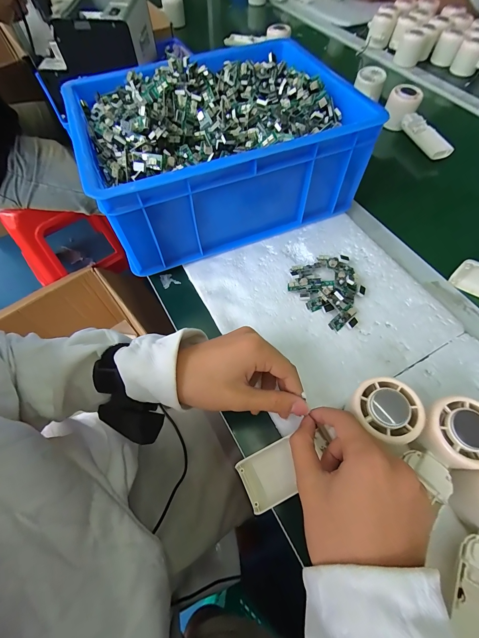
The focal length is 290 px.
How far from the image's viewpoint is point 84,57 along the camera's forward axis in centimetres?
48.7

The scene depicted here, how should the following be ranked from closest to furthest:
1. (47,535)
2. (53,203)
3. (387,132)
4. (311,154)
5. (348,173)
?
(47,535) < (311,154) < (348,173) < (387,132) < (53,203)

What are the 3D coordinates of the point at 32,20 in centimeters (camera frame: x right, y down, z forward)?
(-51.4, -74.2, 71.2)

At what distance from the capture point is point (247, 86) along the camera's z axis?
36.6 cm

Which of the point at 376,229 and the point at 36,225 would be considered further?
the point at 36,225

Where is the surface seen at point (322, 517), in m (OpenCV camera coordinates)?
(0.056, 0.133, 0.192)

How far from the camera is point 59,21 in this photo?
42.3 centimetres

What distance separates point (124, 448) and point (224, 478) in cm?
14.0

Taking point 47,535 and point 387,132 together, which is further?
point 387,132

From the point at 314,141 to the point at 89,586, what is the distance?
0.458m

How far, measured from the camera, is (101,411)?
29.7 centimetres

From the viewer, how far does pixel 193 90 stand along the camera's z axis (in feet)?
1.177

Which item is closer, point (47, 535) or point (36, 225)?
point (47, 535)

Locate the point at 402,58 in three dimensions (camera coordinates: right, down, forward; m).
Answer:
(0.374, -0.598, 0.658)

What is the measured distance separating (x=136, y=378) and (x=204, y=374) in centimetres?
5.6

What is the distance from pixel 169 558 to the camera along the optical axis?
0.331 m

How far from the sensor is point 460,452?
0.748 ft

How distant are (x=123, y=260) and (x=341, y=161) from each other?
981mm

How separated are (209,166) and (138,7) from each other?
1.366ft

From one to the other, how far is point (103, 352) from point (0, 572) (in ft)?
0.532

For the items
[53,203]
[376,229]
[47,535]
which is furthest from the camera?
[53,203]

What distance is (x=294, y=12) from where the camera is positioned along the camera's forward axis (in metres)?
0.873

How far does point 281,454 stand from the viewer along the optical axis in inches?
10.89
